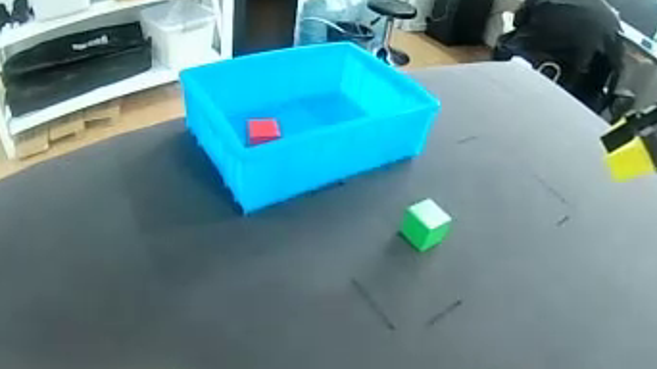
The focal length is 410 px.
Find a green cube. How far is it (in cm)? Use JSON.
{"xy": [425, 223], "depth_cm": 33.7}
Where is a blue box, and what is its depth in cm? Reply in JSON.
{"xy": [283, 160], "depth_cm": 33.0}
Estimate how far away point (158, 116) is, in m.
1.612
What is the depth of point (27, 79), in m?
1.236
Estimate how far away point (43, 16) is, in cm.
103.5
